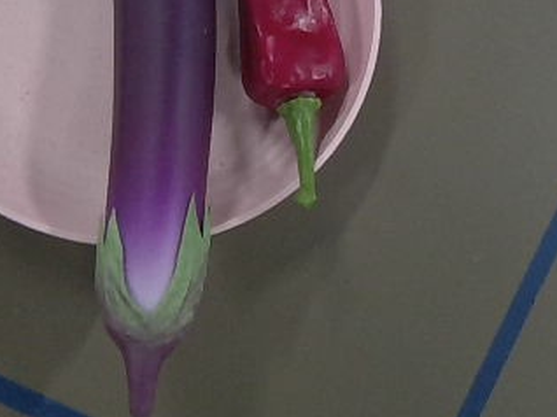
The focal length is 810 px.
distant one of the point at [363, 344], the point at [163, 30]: the point at [363, 344]
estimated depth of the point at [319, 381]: 35.9cm
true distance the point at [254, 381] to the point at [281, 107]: 11.9cm
